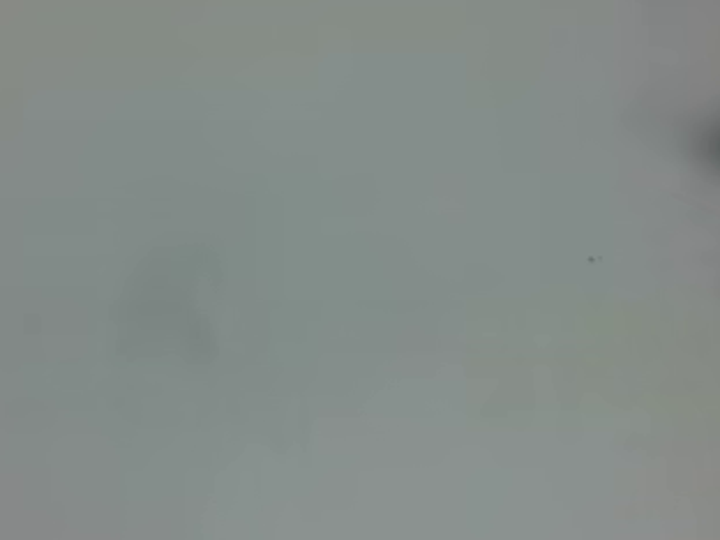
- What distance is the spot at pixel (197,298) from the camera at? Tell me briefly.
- Around 428mm.
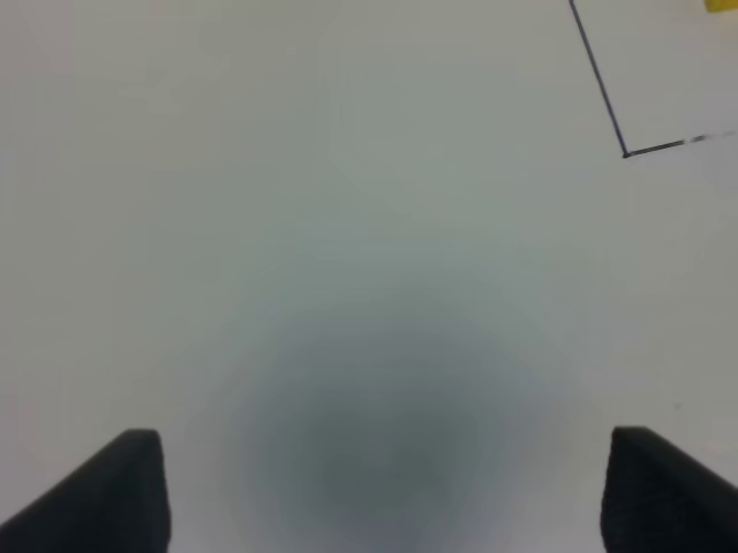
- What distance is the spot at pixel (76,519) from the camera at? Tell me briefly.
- Around 96mm.
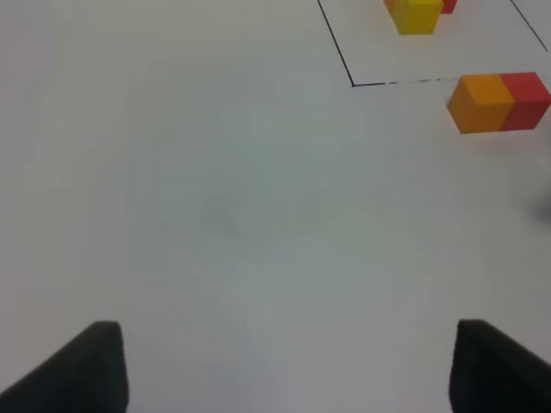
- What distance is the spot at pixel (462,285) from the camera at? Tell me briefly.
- Around 403mm.
